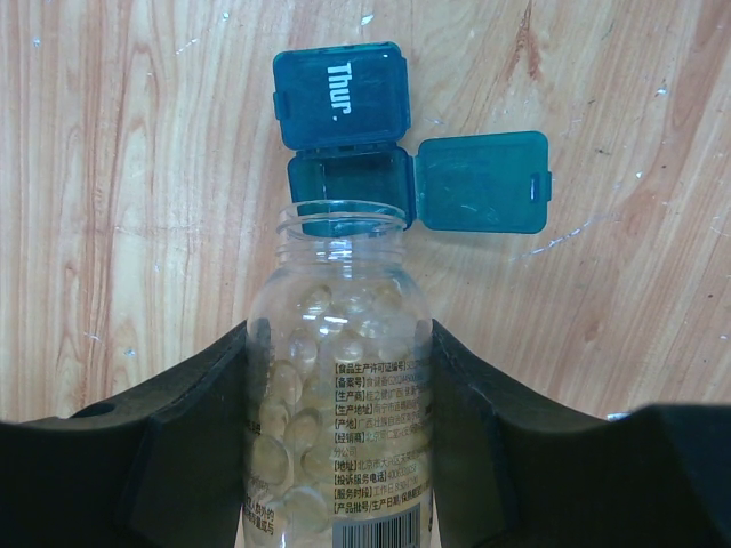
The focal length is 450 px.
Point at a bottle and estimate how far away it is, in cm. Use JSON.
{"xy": [338, 451], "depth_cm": 9.7}
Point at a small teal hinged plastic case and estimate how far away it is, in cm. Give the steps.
Location: (340, 97)
Edges: (276, 108), (547, 163)
Size in the image = √((547 − 276)² + (163 − 108)²) = 277 px
Real size ≈ 7.9 cm
Distance from the camera = focal length × real size ÷ size in the image = 450 × 7.9 ÷ 277 = 12.8 cm
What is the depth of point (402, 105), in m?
0.135
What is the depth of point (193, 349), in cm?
17.8
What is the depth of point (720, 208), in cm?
17.0
